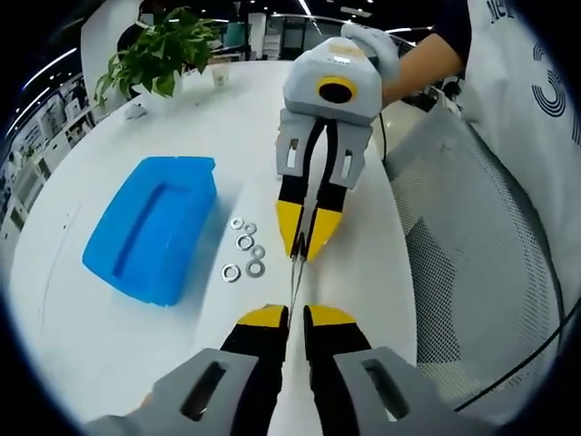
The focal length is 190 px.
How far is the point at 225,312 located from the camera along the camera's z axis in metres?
0.150

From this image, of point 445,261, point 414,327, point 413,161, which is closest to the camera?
point 414,327

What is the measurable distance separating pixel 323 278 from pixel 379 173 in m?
0.212

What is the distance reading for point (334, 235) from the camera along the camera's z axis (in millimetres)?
211

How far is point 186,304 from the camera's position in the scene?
5.82 inches

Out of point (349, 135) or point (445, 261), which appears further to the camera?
point (445, 261)

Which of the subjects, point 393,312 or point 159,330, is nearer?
point 159,330

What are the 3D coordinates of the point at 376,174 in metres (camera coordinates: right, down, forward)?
(0.135, -0.072, 0.289)

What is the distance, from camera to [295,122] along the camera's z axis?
0.150 meters

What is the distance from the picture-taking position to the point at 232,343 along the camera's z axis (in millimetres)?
62

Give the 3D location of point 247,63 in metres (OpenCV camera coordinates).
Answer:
(-0.351, -1.171, 1.057)

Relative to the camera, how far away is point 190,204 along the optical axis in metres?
0.163

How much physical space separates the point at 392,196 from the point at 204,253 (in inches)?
10.39

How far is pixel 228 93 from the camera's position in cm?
51.2

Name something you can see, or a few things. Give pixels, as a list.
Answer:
- plant (159, 54)

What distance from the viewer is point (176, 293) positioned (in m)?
0.148

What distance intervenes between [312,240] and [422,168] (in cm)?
23.3

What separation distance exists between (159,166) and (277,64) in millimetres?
1237
